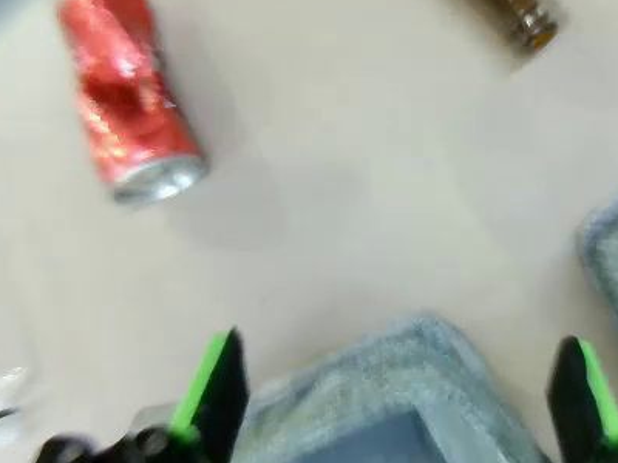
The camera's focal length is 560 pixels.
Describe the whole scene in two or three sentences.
The blurry view looks down at a pale surface from a gripper whose fingers show at the bottom. A dented, shiny can lies at the upper left, and the end of a brown object shows at the top right. A grayish-blue item with a rounded corner sits at the bottom, with part of something similar at the right edge.
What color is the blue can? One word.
Red
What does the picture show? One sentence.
A gripper with black and green fingers is held over a pale surface with a few scattered objects on it, including a crumpled can.
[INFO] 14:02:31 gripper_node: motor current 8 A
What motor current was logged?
8 A
Determine the distance from the red can at (125, 114) to the surface at (556, 327). Give it in inches. Roughly is fine.
9 inches
Quick one: depth of the surface at (490, 233)? Give it in inches. Roughly is fine.
10 inches
Tell me how far into the scene the red can at (125, 114) sits, measured from the camera. Give it in inches. Roughly is fine.
11 inches
